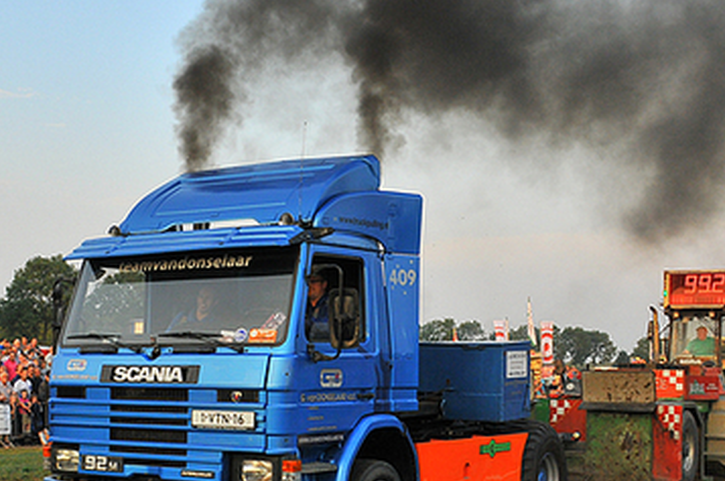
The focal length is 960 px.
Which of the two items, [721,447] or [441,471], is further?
[721,447]

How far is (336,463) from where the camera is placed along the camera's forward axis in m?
7.22

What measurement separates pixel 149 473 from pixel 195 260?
5.43ft

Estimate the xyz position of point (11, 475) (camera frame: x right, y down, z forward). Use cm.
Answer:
(-539, 361, 1424)

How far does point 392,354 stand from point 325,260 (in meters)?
1.20

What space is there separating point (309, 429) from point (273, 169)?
260 cm

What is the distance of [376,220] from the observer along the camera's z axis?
27.2 ft

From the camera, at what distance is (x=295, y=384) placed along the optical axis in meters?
6.79

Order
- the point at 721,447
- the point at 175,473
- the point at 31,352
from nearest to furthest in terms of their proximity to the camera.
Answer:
the point at 175,473 → the point at 721,447 → the point at 31,352

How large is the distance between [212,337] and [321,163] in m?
2.19

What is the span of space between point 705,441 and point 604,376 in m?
2.84

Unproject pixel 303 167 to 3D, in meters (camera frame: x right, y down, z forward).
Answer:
(-0.52, -0.64, 8.46)

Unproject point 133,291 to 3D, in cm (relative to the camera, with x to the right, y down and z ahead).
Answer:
(-182, 40, 749)

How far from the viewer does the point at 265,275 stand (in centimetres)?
717

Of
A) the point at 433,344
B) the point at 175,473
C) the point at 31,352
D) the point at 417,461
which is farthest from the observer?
the point at 31,352

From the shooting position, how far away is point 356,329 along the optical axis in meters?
7.42

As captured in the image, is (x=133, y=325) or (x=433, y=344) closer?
(x=133, y=325)

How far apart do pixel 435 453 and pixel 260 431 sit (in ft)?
7.33

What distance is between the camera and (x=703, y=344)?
60.0 feet

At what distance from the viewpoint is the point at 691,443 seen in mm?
14606

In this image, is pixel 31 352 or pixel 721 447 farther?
pixel 31 352

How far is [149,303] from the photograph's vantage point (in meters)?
7.38

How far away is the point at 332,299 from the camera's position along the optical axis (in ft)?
23.3
